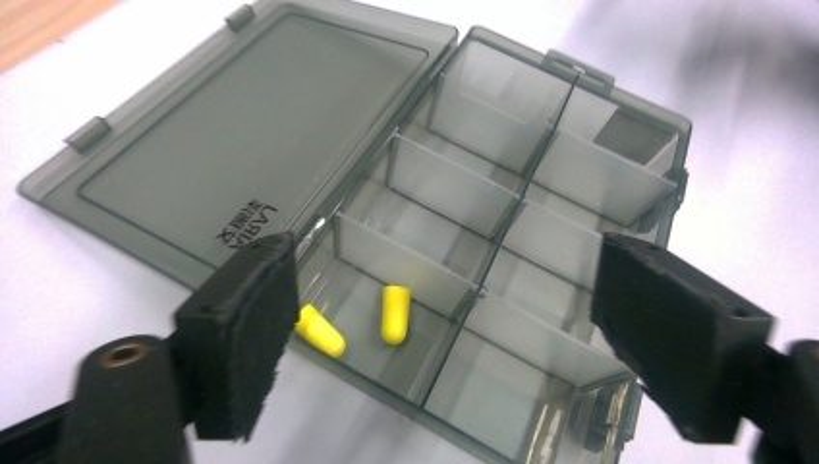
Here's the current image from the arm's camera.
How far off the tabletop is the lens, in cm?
The camera is 19.0 cm above the tabletop.
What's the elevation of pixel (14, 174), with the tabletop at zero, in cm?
Measured up from the tabletop, pixel (14, 174) is at 0.0 cm.
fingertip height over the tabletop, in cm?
The fingertips are 8.8 cm off the tabletop.
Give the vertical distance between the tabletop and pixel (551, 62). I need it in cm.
Measured up from the tabletop, pixel (551, 62) is at 3.7 cm.
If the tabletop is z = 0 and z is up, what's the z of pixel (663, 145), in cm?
Measured up from the tabletop, pixel (663, 145) is at 2.6 cm.
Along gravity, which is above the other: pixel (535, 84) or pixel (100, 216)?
The one that's higher is pixel (535, 84).
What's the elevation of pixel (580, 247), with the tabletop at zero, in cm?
Measured up from the tabletop, pixel (580, 247) is at 3.1 cm.
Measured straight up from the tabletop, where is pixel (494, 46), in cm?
Pixel (494, 46) is 3.8 cm above the tabletop.
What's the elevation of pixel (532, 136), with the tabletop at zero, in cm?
Measured up from the tabletop, pixel (532, 136) is at 3.2 cm.
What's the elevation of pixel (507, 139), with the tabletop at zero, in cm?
Relative to the tabletop, the height of pixel (507, 139) is 2.3 cm.
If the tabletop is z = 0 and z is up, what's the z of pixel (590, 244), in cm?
Relative to the tabletop, the height of pixel (590, 244) is 3.6 cm.
